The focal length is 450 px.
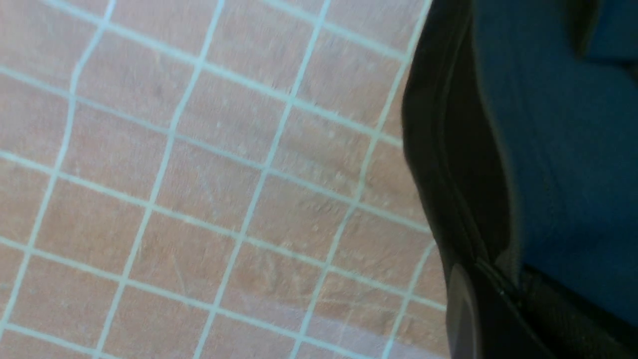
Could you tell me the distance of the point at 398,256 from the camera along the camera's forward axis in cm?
24.4

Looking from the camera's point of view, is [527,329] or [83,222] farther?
[83,222]

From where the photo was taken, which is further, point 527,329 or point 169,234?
point 169,234

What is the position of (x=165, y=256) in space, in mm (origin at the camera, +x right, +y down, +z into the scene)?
(-80, 37, 232)

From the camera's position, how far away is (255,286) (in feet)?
0.781

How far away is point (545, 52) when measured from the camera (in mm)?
232

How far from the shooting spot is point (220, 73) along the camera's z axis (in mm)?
225

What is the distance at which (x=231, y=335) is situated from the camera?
0.239 meters

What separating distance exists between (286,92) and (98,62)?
0.091 metres

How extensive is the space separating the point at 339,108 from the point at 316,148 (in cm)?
2.4

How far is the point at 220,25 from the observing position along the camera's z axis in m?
0.223

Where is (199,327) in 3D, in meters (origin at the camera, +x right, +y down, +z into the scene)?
(-0.064, 0.075, 0.237)

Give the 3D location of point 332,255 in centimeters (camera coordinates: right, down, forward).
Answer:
(0.7, 3.8, 24.1)

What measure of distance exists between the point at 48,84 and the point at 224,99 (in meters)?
0.083

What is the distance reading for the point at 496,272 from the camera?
0.353 ft

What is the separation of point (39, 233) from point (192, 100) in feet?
0.330

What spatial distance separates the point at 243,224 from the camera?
23.4 cm

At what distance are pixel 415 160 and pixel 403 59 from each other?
53 millimetres

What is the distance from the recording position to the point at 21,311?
0.227 m

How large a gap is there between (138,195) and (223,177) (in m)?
0.043
